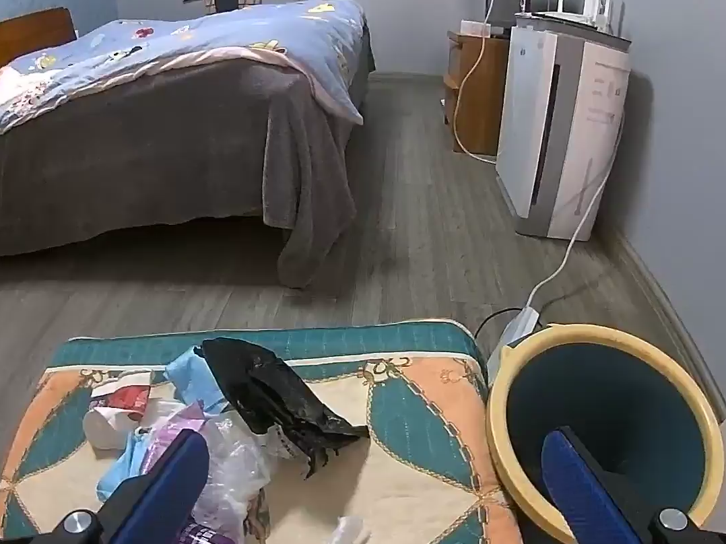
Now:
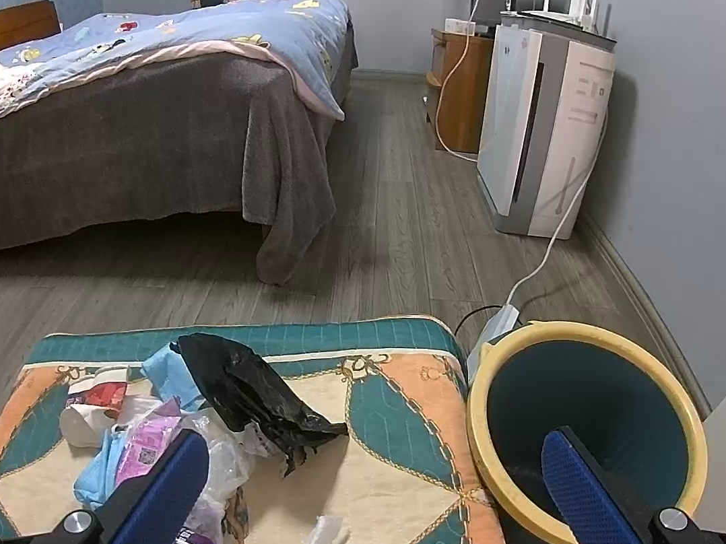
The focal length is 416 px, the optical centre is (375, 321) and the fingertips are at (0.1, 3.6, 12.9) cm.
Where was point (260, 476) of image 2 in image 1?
[282, 477]
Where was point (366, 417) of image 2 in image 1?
[387, 420]
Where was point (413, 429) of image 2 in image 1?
[433, 431]
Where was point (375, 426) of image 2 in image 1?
[396, 428]
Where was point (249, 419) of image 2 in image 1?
[271, 421]
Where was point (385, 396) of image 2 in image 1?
[406, 398]
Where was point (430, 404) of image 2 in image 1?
[450, 407]
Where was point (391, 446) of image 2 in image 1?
[411, 447]
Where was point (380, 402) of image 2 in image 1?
[400, 405]
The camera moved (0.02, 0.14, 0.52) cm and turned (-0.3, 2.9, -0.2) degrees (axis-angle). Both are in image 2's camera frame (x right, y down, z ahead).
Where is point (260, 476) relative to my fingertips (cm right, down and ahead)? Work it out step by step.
In image 1: (282, 477)
Lens distortion: too large to triangulate
Estimated depth ~ 32.3 cm
Right of the camera ~ -9.7 cm
Down from the camera ~ 13.0 cm
From the fingertips = (right, down, depth) - fingertips = (-9.7, 13.0, 32.3) - (0.1, 3.6, 12.9) = (-9.8, 9.4, 19.4) cm
Between the fingers? no
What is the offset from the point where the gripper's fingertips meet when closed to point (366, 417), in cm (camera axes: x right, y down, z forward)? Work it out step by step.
In image 1: (387, 420)
Lens distortion: small
Corrected for the turn = (387, 420) rotated by (0.3, -2.9, 0.2) degrees = (366, 418)
Parallax in y = 418 - 417 = 1 px, too small to triangulate
Estimated depth ~ 36.5 cm
Right of the camera ~ -0.8 cm
Down from the camera ~ 8.6 cm
From the fingertips = (right, down, depth) - fingertips = (-0.8, 8.6, 36.5) - (0.1, 3.6, 12.9) = (-0.9, 5.0, 23.6) cm
Between the fingers? no
